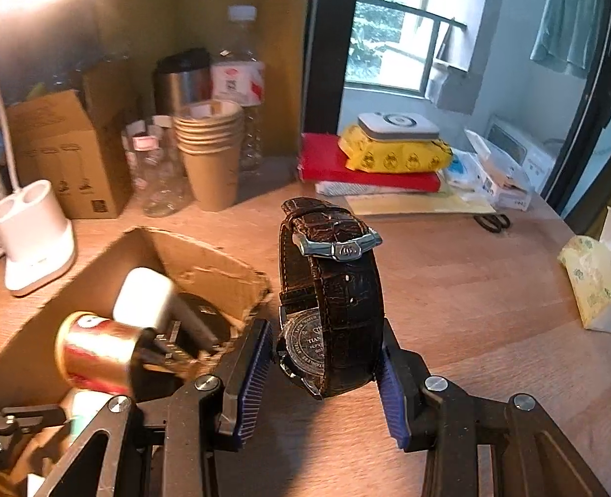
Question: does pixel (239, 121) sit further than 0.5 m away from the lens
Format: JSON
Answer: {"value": false}

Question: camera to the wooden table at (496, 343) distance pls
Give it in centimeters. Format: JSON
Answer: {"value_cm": 22.5}

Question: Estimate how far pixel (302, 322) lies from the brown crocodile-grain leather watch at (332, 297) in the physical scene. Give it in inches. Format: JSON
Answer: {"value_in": 1.8}

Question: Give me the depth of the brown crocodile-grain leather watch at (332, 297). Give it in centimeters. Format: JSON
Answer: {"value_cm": 8.4}

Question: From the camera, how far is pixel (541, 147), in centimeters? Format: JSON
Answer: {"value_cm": 148.7}

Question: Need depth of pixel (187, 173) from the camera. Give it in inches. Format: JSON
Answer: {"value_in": 12.2}

